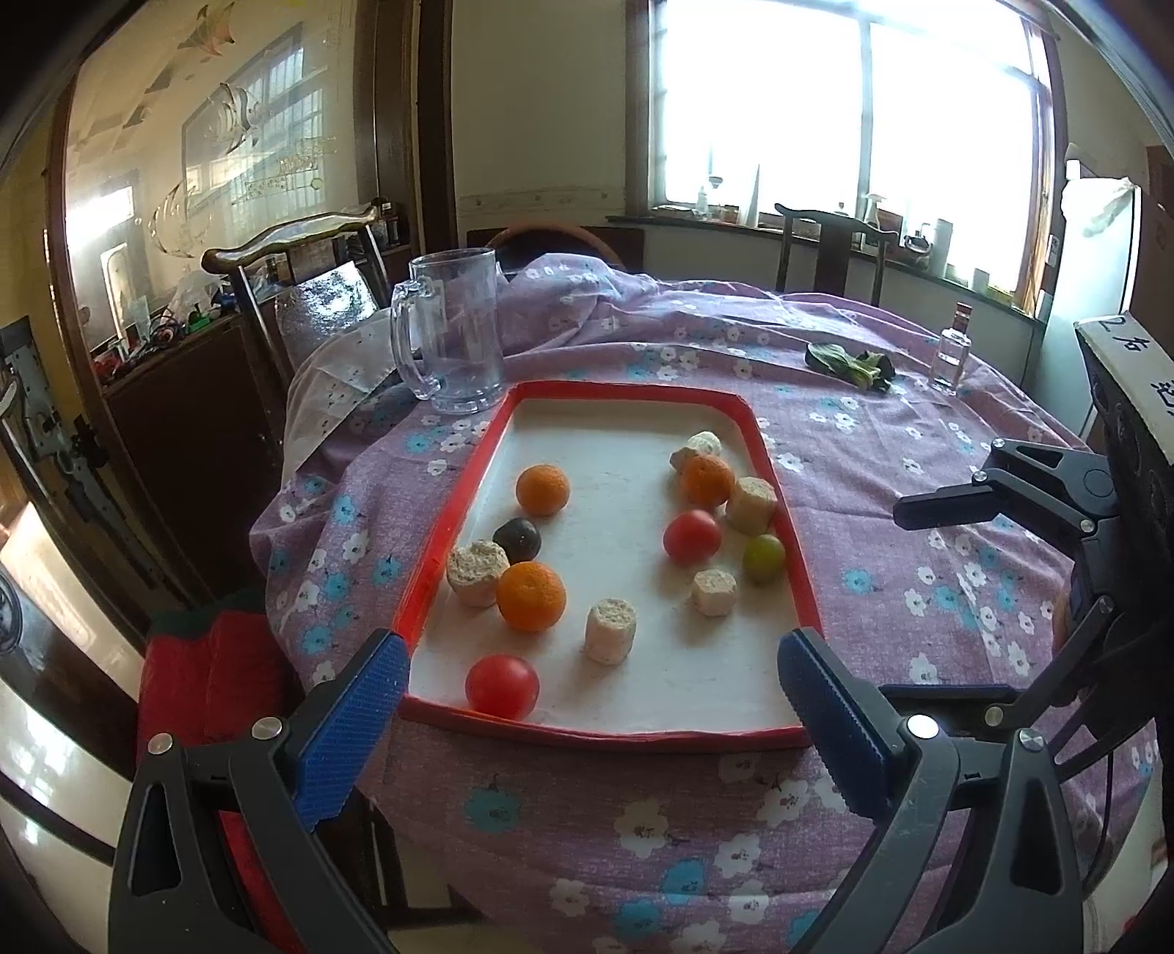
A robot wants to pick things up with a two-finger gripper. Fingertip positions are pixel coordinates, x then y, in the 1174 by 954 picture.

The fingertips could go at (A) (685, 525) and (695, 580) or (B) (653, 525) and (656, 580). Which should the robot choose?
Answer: A

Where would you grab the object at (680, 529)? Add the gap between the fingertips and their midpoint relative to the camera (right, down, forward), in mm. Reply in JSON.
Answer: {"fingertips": [[659, 529], [722, 577]], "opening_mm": 53, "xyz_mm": [58, 30, 268]}

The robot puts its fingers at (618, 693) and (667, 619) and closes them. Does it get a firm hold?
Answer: No

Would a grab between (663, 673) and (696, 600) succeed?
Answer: No

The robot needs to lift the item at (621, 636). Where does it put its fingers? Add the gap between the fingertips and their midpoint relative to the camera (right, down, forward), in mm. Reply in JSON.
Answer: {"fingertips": [[564, 641], [655, 644]], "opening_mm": 46, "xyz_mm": [8, 71, 219]}

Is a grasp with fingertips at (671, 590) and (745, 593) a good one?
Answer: Yes

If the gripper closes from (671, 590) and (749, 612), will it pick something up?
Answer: Yes

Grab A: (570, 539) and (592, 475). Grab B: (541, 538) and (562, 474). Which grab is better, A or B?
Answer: B

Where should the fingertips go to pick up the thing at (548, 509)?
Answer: [[506, 509], [583, 498]]

